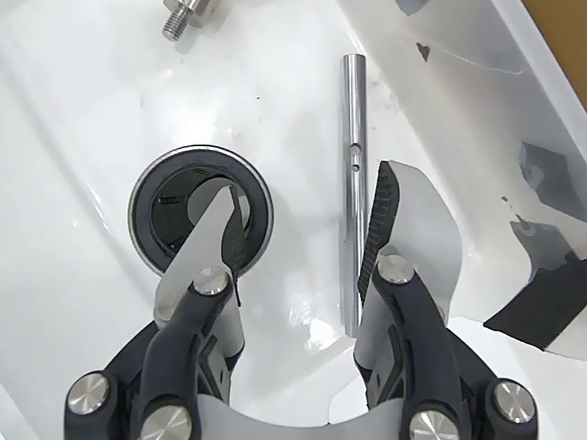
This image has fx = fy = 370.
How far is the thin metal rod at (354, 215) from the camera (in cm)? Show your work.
Real span ≈ 15.9 cm
Opposite edges: (353, 336), (356, 53)
Apparent span = sqrt((356 - 353)^2 + (336 - 53)^2) = 283 px
Depth = focal length * real span / apparent span = 370 * 15.9 / 283 = 20.8 cm
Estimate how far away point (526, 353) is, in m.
0.226
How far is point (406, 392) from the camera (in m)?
0.068
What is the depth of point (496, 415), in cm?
6.8
